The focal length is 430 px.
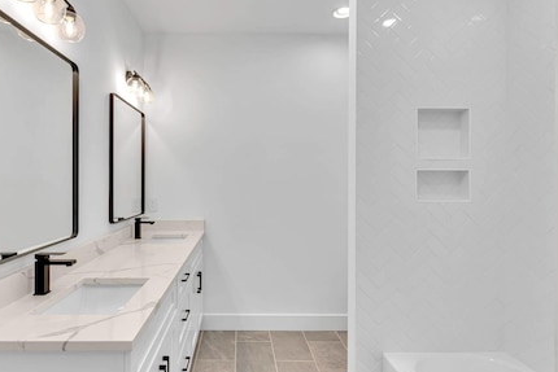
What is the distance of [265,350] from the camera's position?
11.0ft

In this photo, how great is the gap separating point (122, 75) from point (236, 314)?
2215 mm

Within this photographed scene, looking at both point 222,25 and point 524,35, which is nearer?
point 524,35

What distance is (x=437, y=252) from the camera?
8.65 ft

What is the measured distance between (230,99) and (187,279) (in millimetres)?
1804

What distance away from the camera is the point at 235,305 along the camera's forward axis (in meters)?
3.81

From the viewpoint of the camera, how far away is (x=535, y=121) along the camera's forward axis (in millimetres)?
2509

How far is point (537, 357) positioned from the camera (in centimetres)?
242

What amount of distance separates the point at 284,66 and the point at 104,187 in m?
1.99

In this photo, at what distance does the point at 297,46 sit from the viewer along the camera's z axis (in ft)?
12.8

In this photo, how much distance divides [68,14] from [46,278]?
3.72 feet

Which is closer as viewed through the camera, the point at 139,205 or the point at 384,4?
the point at 384,4

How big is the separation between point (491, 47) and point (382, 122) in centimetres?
77

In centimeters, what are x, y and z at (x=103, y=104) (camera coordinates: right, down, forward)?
(-112, -52, 267)

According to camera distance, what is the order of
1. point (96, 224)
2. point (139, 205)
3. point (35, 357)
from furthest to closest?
point (139, 205), point (96, 224), point (35, 357)

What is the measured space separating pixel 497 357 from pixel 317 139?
2.14 metres

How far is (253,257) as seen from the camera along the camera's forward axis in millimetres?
3847

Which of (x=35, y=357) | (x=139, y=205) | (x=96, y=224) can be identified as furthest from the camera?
(x=139, y=205)

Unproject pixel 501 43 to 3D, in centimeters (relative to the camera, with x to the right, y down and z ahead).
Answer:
(128, -83, 270)

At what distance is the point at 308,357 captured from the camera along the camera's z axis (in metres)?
3.28

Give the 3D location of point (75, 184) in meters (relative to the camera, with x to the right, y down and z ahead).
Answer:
(-1.06, -0.01, 2.16)

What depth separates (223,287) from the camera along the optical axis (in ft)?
12.5

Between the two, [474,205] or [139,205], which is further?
[139,205]
